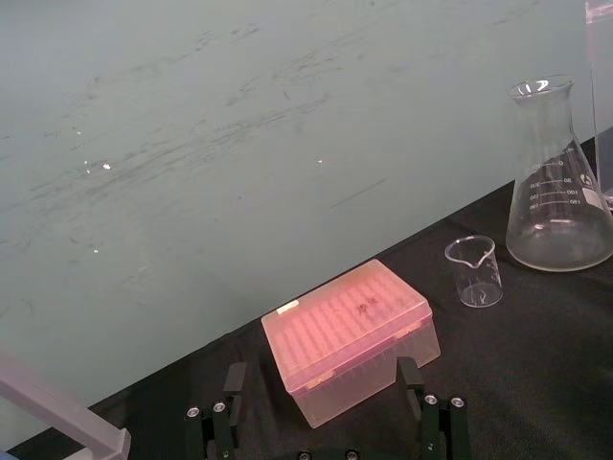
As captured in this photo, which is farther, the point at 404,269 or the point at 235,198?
the point at 235,198

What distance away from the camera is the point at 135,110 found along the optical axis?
531 mm

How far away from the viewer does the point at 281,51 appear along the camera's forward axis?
0.57 m

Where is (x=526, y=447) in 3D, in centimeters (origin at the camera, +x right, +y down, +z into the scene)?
(11.7, 11.7, 20.3)

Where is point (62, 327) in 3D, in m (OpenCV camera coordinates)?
(-0.385, 0.151, 0.587)

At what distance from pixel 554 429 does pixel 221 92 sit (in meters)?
0.54

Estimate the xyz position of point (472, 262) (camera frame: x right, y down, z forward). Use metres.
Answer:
(0.130, 0.025, 0.302)

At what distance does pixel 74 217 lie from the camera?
0.55 m

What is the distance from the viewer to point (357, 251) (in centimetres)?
70.5

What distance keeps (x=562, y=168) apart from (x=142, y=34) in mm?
522

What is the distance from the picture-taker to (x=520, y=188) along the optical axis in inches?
12.50

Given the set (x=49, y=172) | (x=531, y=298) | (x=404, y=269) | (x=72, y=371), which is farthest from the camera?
(x=72, y=371)

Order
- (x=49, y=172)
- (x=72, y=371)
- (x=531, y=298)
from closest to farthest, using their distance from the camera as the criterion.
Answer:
1. (x=531, y=298)
2. (x=49, y=172)
3. (x=72, y=371)

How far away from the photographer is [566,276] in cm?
30.0

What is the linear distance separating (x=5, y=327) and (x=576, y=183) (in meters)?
0.74

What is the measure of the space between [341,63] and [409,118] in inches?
6.10

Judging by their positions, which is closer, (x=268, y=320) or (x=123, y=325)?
(x=268, y=320)

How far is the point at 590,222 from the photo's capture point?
29.3cm

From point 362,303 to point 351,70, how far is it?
0.44 metres

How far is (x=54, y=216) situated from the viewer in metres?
0.54

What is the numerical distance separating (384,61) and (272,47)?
187 mm

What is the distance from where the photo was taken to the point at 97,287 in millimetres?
584

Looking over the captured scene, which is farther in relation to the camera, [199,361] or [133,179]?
[133,179]
